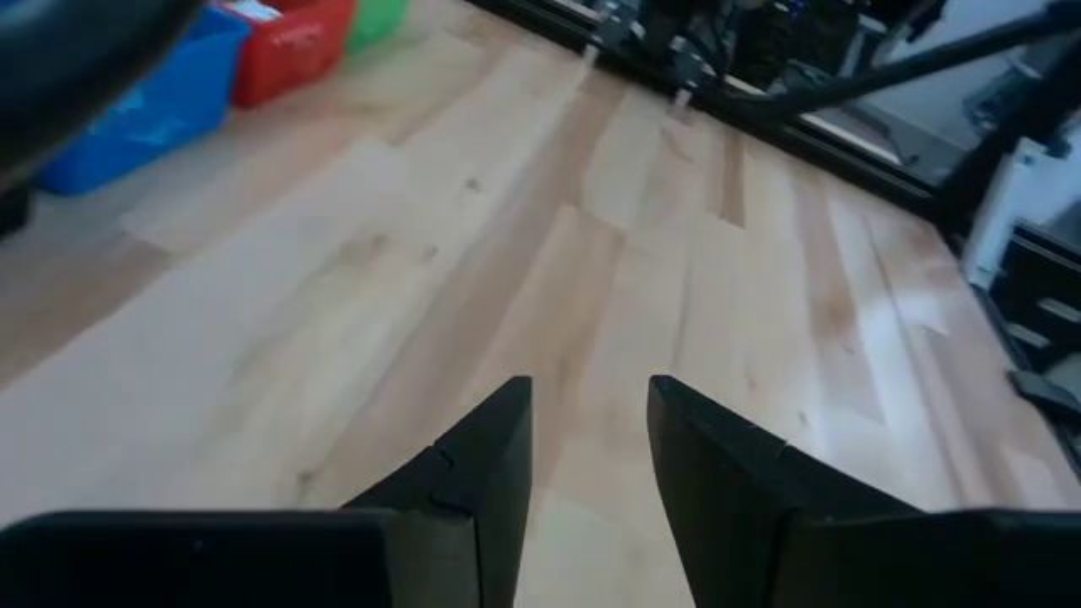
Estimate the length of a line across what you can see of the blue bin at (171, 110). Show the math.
Real span ≈ 10.7 cm
Edges: (86, 191), (250, 31)
Span in the image = √((250 − 86)² + (191 − 31)²) = 229 px
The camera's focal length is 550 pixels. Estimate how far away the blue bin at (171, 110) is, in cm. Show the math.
Distance from the camera = focal length × real span / span in the image = 550 × 10.7 / 229 = 25.7 cm
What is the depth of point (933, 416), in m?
0.334
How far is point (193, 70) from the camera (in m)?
0.247
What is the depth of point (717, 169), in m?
0.490
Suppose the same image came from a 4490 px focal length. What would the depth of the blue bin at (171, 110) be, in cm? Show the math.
Distance from the camera = focal length × real span / span in the image = 4490 × 10.7 / 229 = 209.8 cm
